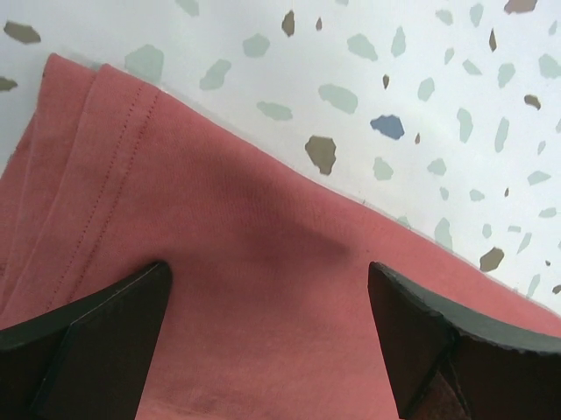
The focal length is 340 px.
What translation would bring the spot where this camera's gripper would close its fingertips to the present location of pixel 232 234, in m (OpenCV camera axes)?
(-0.016, -0.015, 0.007)

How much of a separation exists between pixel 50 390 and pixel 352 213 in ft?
0.441

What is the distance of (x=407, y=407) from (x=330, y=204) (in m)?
0.091

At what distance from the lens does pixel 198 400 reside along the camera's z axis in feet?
0.550

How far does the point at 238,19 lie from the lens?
0.143m

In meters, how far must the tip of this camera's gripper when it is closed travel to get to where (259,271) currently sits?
0.017

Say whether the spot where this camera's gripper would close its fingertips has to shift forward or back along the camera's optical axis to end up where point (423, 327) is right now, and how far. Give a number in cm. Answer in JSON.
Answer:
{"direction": "back", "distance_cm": 5.9}

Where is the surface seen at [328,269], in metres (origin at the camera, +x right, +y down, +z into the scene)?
(0.021, 0.028, 0.173)

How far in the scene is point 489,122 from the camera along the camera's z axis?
189mm

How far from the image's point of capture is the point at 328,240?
16.8 cm

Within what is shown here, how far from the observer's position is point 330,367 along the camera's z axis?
187 millimetres

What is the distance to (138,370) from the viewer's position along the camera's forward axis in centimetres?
11.6

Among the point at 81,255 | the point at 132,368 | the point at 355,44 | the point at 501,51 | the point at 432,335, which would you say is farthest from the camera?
the point at 501,51

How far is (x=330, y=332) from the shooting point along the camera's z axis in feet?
0.594

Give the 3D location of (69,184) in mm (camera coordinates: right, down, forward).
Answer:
(-86, -11, 135)

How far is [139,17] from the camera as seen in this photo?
0.435 feet

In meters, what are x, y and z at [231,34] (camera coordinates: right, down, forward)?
(-0.023, -0.075, 0.143)

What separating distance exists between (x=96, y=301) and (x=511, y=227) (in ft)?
0.731

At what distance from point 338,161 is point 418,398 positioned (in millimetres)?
107

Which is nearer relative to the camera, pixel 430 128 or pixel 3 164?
pixel 3 164

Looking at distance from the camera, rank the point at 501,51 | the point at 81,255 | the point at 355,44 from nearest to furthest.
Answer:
the point at 81,255 → the point at 355,44 → the point at 501,51

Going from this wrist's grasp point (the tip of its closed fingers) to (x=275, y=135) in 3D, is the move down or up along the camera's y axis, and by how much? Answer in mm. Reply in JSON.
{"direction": "up", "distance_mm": 60}

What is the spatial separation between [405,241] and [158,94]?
5.49 inches

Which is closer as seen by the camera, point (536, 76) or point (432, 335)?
point (432, 335)

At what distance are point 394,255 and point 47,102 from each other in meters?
0.170

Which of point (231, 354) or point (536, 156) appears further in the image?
point (536, 156)

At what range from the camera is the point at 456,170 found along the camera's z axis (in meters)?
0.188
